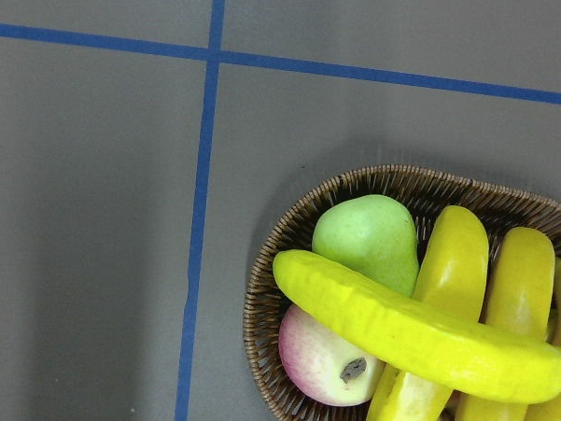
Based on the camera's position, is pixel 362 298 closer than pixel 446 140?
Yes

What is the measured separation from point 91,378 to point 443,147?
0.35 meters

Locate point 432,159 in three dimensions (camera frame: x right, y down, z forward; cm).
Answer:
(13.2, -4.4, 37.2)

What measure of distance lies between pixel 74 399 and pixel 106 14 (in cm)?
30.8

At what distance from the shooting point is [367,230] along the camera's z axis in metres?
0.29

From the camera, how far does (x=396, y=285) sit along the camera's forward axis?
0.976 feet

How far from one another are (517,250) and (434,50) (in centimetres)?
18.4

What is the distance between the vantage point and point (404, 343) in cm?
23.4

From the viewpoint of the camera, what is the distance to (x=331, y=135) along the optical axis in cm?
36.3

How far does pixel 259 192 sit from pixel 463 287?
171mm

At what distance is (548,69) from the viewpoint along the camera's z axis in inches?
15.03

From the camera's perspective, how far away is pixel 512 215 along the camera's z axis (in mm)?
354

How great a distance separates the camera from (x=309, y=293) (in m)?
0.27

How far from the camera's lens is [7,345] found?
13.34 inches

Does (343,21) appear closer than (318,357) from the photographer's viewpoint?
No

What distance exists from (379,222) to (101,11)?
0.895 feet

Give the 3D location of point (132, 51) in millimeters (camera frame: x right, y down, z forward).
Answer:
(-119, -128, 345)

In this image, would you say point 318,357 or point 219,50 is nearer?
point 318,357

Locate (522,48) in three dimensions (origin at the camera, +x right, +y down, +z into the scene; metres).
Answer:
(0.214, -0.144, 0.379)

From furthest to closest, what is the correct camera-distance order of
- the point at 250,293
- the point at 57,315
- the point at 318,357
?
the point at 57,315
the point at 250,293
the point at 318,357

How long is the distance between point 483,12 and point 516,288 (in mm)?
245

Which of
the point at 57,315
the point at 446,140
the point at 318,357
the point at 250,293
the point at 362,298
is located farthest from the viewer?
the point at 446,140

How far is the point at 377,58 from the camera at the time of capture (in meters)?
0.36
